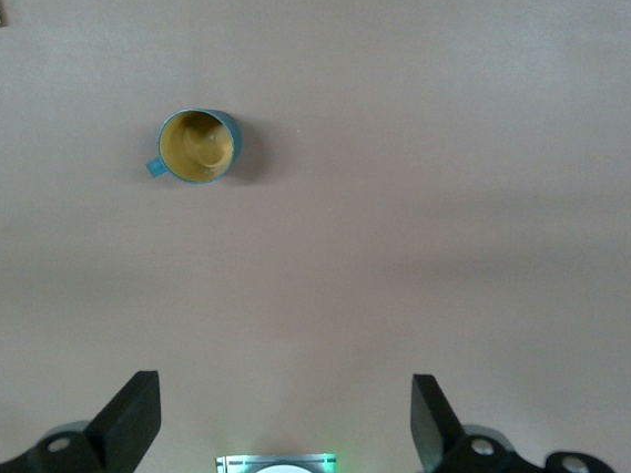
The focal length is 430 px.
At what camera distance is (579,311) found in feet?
2.057

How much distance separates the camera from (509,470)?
10.0cm

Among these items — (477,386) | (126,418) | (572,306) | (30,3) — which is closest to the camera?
(126,418)

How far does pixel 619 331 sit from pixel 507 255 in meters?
0.223

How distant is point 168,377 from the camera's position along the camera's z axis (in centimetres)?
65.4

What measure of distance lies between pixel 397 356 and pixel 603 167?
0.386m

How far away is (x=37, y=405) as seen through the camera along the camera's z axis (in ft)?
2.189

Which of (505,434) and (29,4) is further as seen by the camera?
(505,434)

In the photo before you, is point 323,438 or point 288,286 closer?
point 288,286

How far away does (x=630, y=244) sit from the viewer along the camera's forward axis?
595 mm

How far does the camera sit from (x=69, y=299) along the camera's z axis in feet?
2.014

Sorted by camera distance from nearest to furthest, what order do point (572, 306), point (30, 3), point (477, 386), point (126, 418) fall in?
point (126, 418)
point (30, 3)
point (572, 306)
point (477, 386)

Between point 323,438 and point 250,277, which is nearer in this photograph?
point 250,277

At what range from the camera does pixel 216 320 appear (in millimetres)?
626

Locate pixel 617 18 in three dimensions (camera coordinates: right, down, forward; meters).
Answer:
(0.365, -0.265, 0.508)

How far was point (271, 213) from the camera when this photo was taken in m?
0.579

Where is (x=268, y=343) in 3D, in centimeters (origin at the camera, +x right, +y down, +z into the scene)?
(-6.9, 15.9, 63.9)

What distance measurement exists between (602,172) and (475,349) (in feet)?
0.999

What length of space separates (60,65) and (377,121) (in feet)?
1.307

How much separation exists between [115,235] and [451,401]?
1.832 feet

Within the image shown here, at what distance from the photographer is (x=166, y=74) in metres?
0.525

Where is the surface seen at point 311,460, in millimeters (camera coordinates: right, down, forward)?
(-7, 366, 705)

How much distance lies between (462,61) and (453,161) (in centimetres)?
12.3
